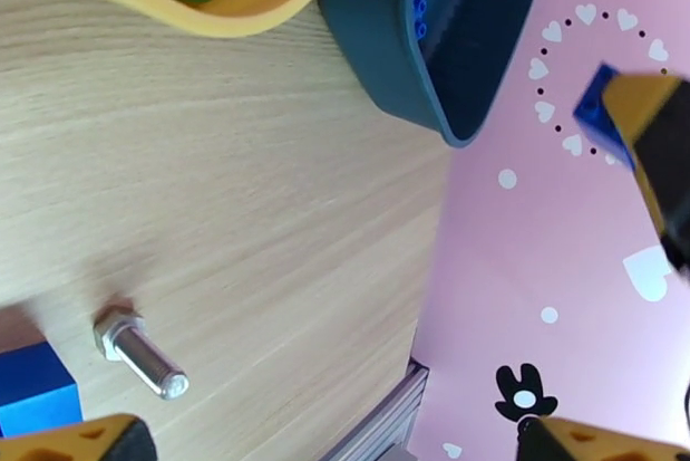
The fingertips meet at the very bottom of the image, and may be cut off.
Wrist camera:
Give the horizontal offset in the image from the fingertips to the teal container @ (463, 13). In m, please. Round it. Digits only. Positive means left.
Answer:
-0.11
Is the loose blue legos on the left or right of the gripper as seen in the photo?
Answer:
left
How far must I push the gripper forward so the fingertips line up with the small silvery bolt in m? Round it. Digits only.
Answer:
0.08
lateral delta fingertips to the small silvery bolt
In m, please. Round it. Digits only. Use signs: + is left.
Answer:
+0.08
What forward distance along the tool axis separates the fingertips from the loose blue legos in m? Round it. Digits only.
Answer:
0.04
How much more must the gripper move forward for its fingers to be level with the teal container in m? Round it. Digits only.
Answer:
0.33
